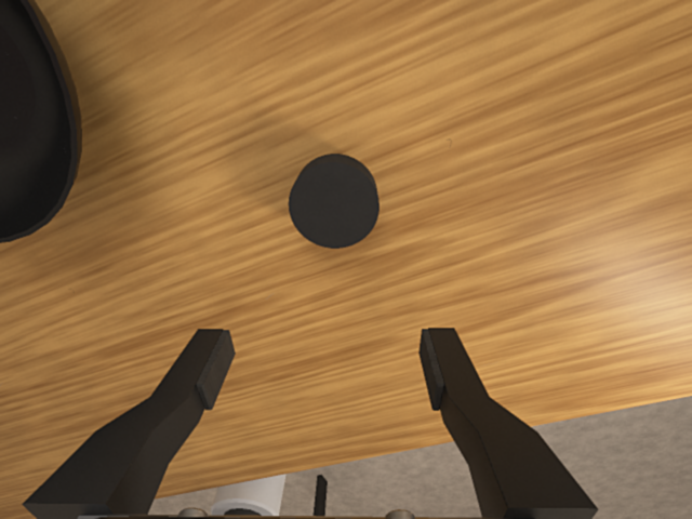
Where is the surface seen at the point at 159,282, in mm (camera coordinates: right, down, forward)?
(-153, 19, 269)

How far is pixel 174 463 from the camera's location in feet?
1.341

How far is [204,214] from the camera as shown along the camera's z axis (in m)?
0.237

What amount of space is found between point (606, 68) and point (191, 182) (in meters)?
0.261

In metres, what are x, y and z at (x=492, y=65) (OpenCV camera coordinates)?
(0.083, -0.110, 0.185)

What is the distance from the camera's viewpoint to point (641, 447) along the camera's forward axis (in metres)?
1.587

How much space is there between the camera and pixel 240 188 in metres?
0.227

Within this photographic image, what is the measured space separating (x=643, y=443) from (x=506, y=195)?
210.6cm

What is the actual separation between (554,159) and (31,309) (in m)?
0.432

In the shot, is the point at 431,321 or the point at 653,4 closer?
the point at 653,4

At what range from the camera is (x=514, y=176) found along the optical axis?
21.7 centimetres

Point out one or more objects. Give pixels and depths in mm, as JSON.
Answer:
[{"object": "cap", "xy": [334, 201], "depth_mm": 205}]

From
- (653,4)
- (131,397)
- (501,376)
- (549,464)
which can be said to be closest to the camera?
(549,464)

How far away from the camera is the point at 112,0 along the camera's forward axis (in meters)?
0.176

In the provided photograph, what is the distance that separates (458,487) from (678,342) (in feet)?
6.506

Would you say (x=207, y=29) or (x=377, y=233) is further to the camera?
(x=377, y=233)

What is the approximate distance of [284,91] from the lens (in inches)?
7.69

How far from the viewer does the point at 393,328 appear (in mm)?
286
